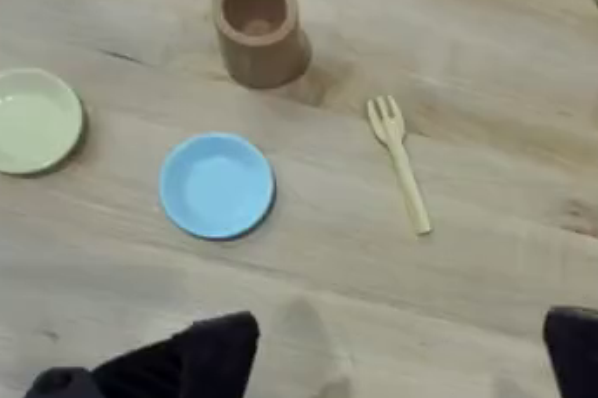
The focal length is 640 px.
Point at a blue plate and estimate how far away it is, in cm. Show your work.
Location: (216, 174)
Edges: (160, 185), (273, 185)
Apparent size = 273 − 160 = 113 px
Actual size ≈ 7.8 cm
Distance from the camera = focal length × actual size / apparent size = 640 × 7.8 / 113 = 44.2 cm
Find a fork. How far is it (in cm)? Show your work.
Location: (385, 115)
Edges: (378, 98), (430, 229)
Apparent size = √((430 − 378)² + (229 − 98)²) = 141 px
Actual size ≈ 11.0 cm
Distance from the camera = focal length × actual size / apparent size = 640 × 11.0 / 141 = 49.9 cm
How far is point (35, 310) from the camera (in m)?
0.426
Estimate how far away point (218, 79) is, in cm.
47.9
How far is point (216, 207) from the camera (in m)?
0.453
